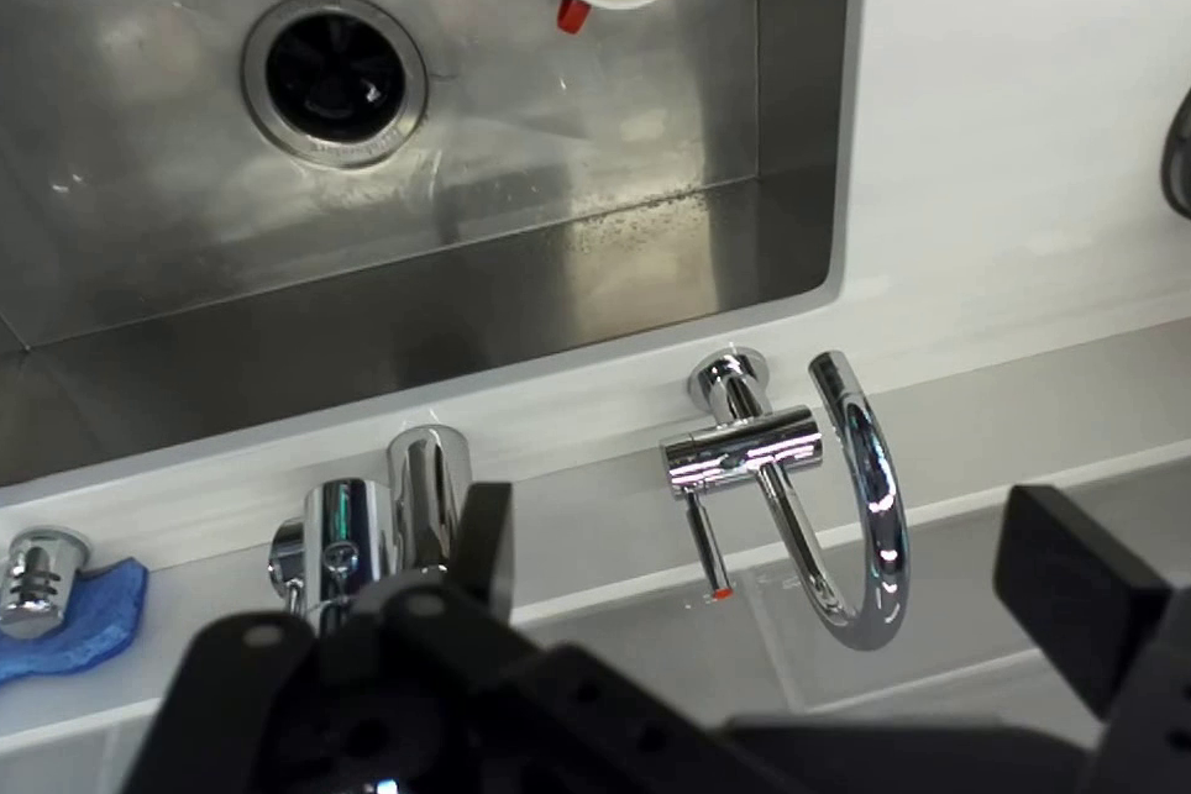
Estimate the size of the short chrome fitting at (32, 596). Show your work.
Physical size ~ 6.9 cm
Endpoints: (18, 638), (56, 529)
Apparent size = sqrt((56 - 18)**2 + (638 - 529)**2) = 115 px
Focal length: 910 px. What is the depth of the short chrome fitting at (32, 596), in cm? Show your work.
Distance = focal length * physical size / apparent size = 910 * 6.9 / 115 = 54.6 cm
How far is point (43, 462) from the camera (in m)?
0.589
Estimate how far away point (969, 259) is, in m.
0.582
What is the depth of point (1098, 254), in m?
0.599
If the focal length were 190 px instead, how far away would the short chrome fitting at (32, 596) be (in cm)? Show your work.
Distance = focal length * physical size / apparent size = 190 * 6.9 / 115 = 11.4 cm
